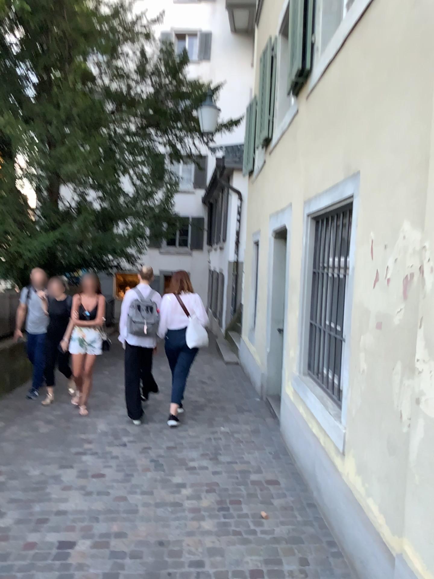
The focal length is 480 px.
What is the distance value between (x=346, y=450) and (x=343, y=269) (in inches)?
45.5

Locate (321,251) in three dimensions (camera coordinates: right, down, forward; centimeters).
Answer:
(82, -25, 377)

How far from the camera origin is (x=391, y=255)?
7.25ft

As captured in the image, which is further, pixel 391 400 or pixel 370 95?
pixel 370 95

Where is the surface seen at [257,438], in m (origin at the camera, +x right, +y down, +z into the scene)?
(0.38, 1.43, 4.39)

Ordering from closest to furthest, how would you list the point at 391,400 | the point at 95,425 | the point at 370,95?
the point at 391,400 < the point at 370,95 < the point at 95,425

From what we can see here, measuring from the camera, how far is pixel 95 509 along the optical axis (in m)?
3.06

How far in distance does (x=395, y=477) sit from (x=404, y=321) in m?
0.65

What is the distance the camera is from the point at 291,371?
14.3 ft

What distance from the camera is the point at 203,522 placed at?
2908mm

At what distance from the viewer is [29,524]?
2.86 m

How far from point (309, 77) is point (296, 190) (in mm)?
1022

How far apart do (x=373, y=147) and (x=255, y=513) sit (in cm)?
229

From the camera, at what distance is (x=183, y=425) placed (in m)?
4.81

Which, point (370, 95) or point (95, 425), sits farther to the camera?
point (95, 425)

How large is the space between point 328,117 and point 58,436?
3588mm

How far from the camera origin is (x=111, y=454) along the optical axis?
4000 millimetres

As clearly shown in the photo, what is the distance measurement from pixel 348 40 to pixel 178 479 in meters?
3.18

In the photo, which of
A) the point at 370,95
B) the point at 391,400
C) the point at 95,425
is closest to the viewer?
the point at 391,400

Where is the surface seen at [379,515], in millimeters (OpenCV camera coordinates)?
(732, 1039, 2141)

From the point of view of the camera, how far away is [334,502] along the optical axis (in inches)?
109

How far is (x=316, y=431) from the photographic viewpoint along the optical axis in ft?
11.0
